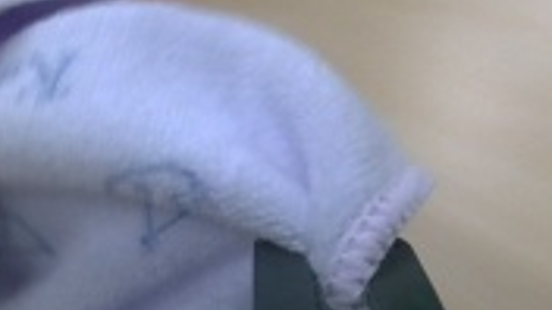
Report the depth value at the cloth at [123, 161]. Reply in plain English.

Around 10.9cm.

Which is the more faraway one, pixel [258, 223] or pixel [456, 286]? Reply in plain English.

pixel [456, 286]

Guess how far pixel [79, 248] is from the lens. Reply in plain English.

Depth: 12.2cm.

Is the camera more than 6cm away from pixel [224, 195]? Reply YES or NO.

YES

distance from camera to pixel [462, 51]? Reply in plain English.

36.8cm or so.

